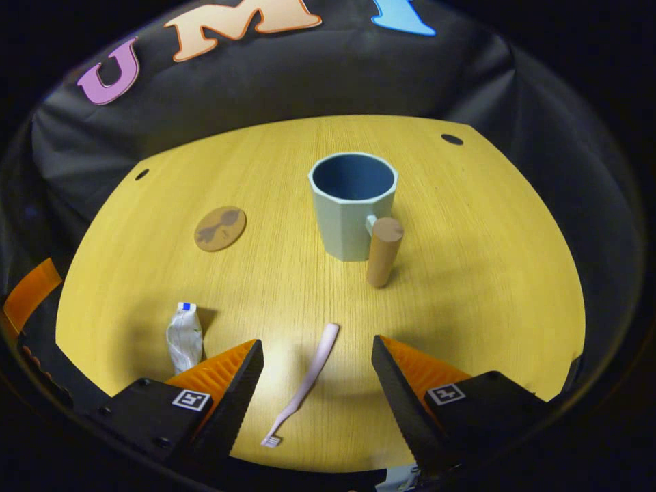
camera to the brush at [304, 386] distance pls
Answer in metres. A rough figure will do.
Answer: Roughly 0.16 meters.
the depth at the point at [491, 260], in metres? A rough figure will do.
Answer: Maybe 0.22 meters.
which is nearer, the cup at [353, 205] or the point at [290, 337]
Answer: The cup at [353, 205] is closer to the camera.
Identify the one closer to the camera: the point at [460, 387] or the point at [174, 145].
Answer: That's the point at [460, 387].
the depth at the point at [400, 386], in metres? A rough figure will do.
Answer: Somewhere near 0.08 meters.
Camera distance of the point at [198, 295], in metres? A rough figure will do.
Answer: Approximately 0.23 meters.
